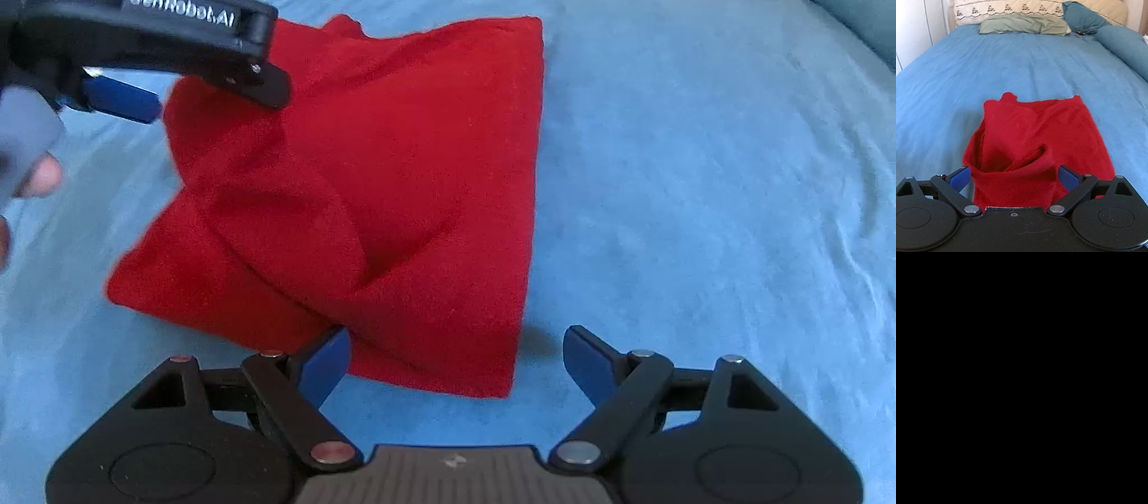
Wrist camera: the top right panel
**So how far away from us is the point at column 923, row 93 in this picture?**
The camera is 340 mm from the point at column 923, row 93.

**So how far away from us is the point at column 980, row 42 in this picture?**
The camera is 664 mm from the point at column 980, row 42.

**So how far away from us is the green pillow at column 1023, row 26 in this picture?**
The camera is 826 mm from the green pillow at column 1023, row 26.

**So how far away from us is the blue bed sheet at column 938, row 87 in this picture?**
The camera is 362 mm from the blue bed sheet at column 938, row 87.

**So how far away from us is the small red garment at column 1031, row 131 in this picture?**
The camera is 229 mm from the small red garment at column 1031, row 131.

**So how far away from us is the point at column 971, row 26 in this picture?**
The camera is 989 mm from the point at column 971, row 26.

